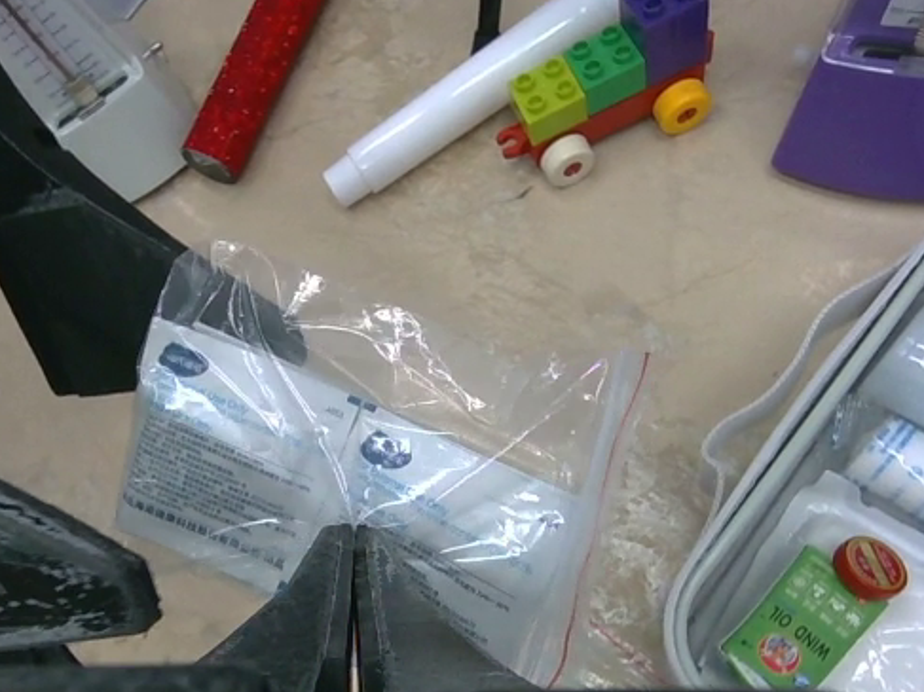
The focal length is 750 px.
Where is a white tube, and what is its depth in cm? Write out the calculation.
Position in the image: (471, 91)
Edges: (458, 67), (491, 112)
Size in pixels = √((491 - 458)² + (112 - 67)²) = 56 px
Real size ≈ 3.2 cm
Depth = focal length × real size / size in pixels = 750 × 3.2 / 56 = 42.9 cm
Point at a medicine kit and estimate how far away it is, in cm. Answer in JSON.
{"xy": [816, 579], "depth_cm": 29.3}
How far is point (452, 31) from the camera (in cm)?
47.6
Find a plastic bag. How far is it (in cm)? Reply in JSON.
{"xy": [302, 404], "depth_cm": 15.7}
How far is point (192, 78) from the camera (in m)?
0.545
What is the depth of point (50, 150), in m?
0.175
